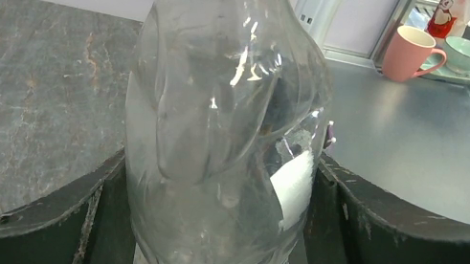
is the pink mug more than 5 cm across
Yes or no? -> yes
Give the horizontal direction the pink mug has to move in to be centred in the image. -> left
